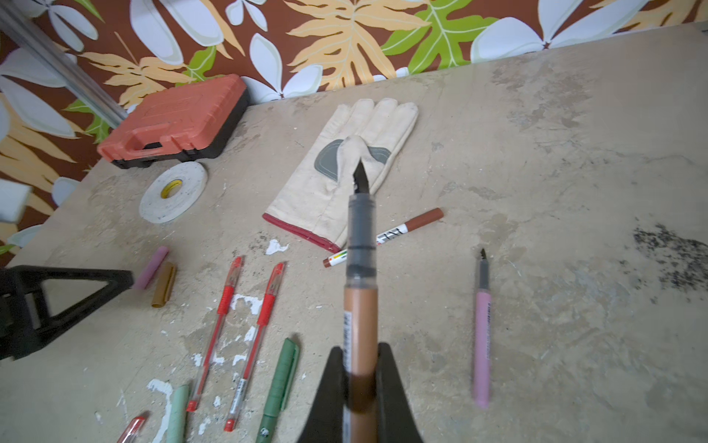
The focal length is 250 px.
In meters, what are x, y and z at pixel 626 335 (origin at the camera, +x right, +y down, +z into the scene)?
(0.204, 0.081, 0.185)

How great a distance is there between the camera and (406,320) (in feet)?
0.755

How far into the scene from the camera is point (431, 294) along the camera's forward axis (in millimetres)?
237

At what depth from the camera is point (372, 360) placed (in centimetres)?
8.2

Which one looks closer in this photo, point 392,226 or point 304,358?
point 304,358

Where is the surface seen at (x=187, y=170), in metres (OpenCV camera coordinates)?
(-0.296, -0.083, 0.444)

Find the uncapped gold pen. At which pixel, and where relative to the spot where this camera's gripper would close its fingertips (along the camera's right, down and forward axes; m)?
(360, 306), offset (0.003, -0.023, -0.009)

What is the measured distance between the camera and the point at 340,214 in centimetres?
29.9

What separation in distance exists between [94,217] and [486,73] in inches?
28.55

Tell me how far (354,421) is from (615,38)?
0.560m

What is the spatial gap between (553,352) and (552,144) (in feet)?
0.715

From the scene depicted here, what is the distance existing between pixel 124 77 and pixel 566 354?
2.919ft

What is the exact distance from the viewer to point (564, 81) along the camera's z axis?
339mm

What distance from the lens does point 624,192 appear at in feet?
0.791

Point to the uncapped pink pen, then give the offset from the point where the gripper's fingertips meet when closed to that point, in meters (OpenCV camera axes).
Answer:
(480,329), offset (0.104, 0.033, 0.108)

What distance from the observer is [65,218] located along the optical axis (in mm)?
487

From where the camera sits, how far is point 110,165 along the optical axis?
559 mm

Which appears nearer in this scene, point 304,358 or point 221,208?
point 304,358

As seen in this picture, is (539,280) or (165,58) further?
(165,58)
